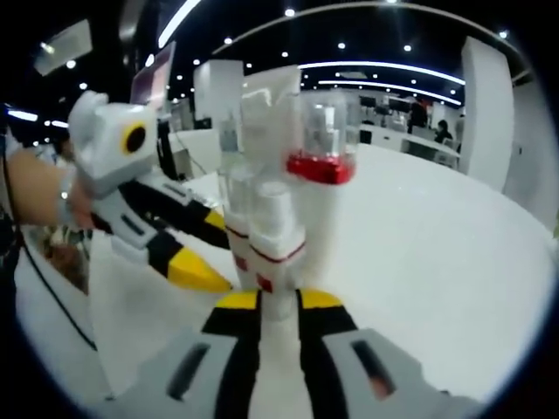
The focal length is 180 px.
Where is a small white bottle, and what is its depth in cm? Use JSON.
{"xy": [276, 233], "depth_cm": 9.3}
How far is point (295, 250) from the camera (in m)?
0.104
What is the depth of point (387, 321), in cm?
13.0
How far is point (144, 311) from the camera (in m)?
0.137
